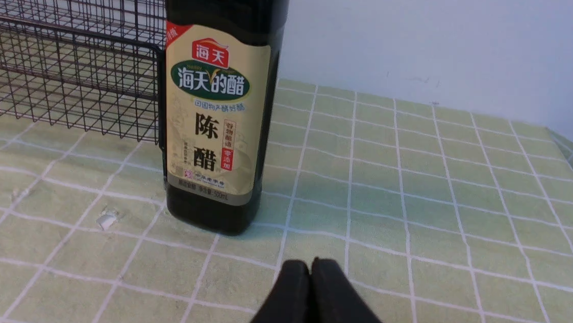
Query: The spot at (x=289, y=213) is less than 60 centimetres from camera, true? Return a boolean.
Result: true
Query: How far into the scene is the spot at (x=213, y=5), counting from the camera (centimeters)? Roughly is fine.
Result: It's about 24 centimetres away.
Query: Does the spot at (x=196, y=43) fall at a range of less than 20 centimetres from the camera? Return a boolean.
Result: false
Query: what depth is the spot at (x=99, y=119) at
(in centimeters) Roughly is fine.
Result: The camera is 45 centimetres from the spot at (x=99, y=119).
